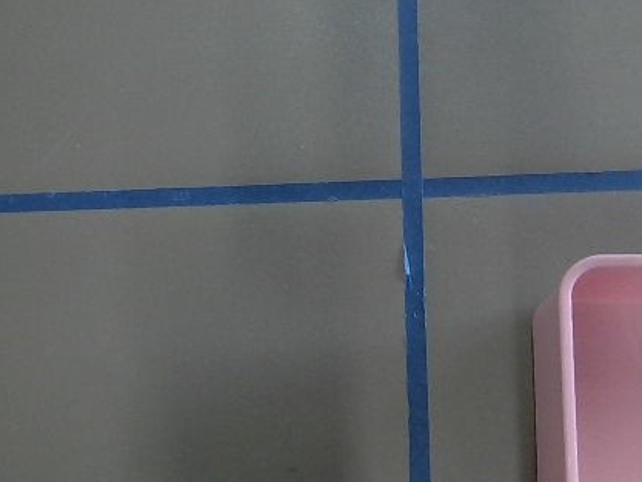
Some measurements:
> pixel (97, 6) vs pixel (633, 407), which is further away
pixel (97, 6)
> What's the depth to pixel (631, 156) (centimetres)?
35 centimeters
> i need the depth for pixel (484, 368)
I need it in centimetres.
35 centimeters
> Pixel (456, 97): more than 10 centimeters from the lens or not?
yes
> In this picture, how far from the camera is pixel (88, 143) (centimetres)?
38 centimeters
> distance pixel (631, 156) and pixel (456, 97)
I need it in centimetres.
9 centimeters
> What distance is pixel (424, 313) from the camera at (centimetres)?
35 centimeters
